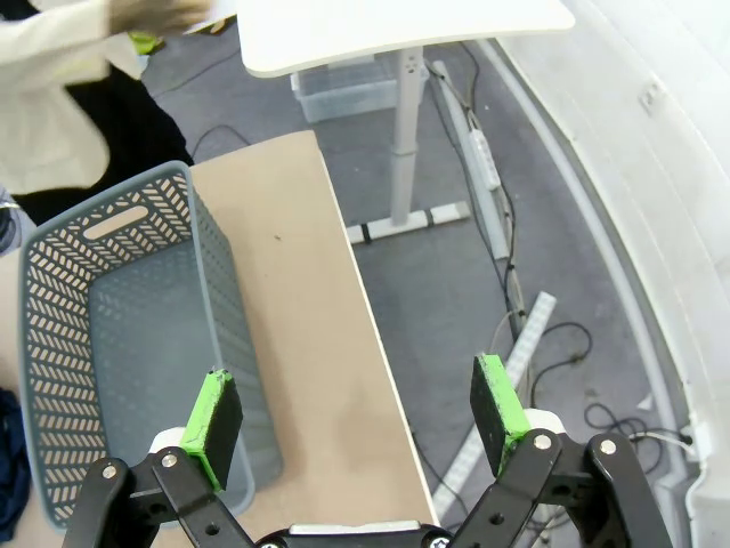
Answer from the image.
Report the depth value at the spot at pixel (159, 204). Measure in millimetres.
It's roughly 378 mm from the lens.

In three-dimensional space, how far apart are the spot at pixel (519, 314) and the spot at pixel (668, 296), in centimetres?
The distance is about 53.0 cm.

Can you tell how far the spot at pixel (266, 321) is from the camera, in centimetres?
Roughly 41.9 cm.

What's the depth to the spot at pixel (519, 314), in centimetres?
It's about 130.5 cm away.

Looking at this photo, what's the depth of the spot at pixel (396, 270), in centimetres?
Somewhere near 138.8 cm.

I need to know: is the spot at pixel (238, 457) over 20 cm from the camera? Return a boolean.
true

